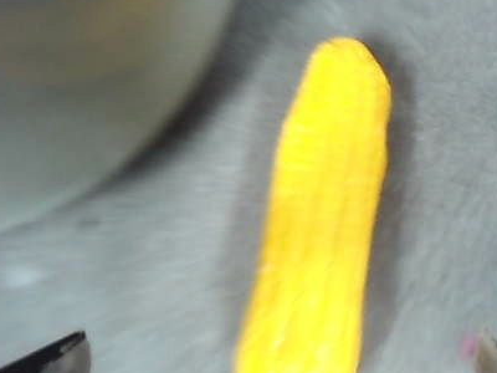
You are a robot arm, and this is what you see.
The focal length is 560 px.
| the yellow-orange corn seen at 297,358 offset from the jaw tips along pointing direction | 38 mm |
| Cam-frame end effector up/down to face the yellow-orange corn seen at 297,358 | down |
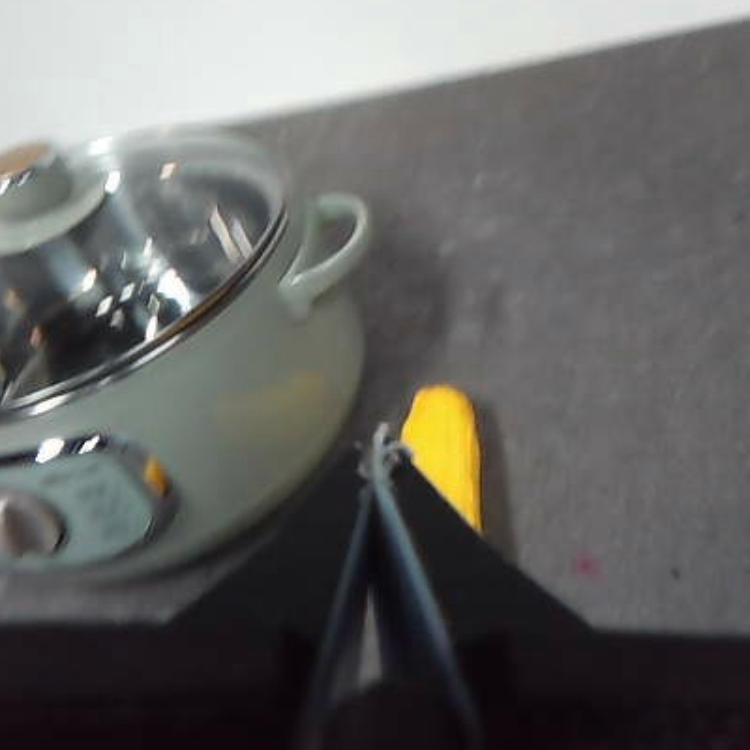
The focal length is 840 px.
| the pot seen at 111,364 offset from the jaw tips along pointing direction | 200 mm |
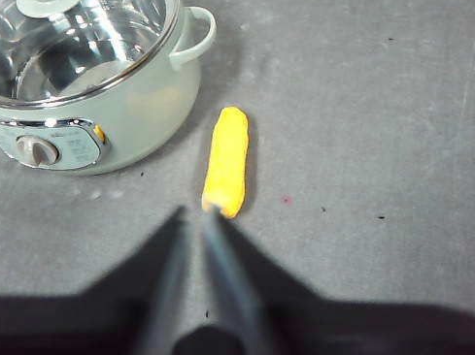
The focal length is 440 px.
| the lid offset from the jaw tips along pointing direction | 423 mm |
